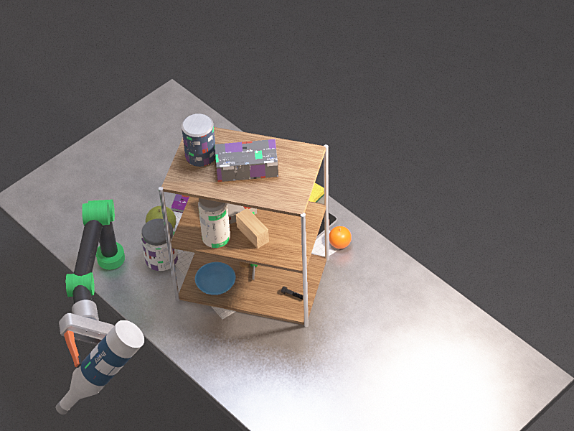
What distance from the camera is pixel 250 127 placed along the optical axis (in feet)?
15.527

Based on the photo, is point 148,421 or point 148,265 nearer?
point 148,265

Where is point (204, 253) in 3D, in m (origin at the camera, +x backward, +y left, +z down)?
(-3.269, 0.200, 0.092)

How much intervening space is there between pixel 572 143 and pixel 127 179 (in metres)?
1.703

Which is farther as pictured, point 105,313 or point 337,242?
point 105,313

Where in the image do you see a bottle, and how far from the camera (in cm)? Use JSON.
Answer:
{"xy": [102, 363], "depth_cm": 301.7}

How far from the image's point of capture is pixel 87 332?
123.59 inches

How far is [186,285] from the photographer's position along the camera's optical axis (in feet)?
11.376

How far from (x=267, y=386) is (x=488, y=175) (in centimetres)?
157.7

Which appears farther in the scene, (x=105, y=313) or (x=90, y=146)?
(x=105, y=313)

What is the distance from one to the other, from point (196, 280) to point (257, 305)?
0.560 feet

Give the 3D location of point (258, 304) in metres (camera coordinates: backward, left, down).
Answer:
(-3.422, 0.072, 0.226)

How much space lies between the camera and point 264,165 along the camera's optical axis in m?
3.100

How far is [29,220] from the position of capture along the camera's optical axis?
363.8 centimetres

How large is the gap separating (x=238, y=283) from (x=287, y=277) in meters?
0.127

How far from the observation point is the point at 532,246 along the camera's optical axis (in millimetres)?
4349

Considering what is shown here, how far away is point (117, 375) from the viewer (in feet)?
13.366

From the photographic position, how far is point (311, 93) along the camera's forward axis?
15.863 feet
